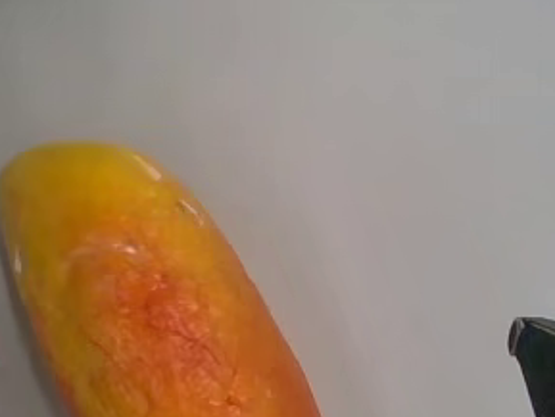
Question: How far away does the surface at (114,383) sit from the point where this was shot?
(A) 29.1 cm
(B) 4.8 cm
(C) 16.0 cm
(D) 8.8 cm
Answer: (C)

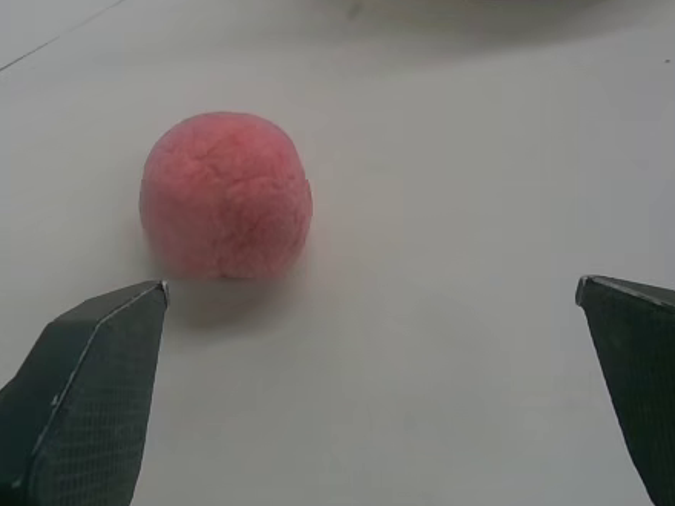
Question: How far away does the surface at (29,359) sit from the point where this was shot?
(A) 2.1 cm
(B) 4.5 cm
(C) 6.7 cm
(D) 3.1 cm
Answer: (C)

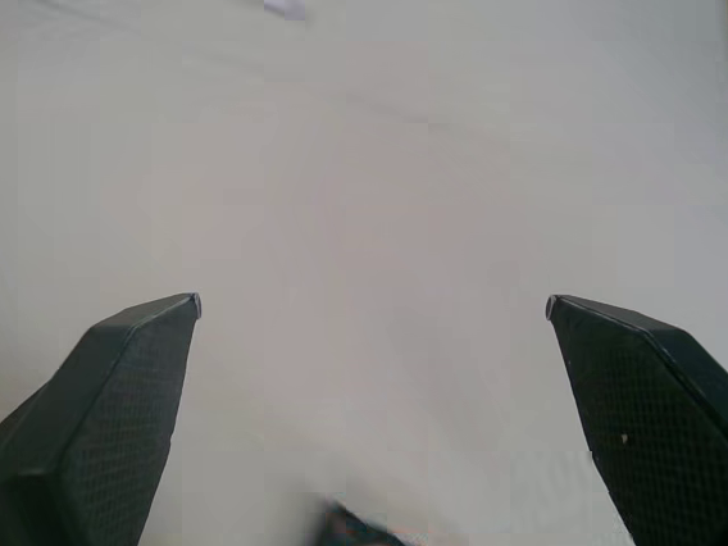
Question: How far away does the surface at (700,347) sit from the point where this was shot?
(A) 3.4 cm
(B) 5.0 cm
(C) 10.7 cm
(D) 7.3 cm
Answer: (D)

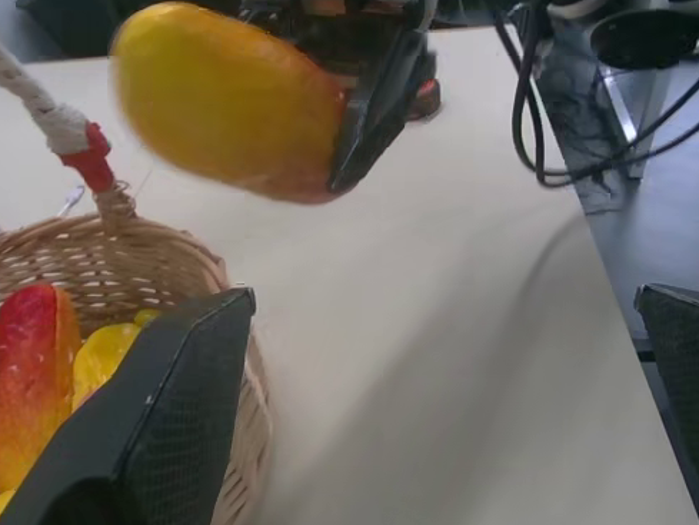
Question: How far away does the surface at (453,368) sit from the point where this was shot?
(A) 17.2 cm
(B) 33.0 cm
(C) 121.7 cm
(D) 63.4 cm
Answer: (B)

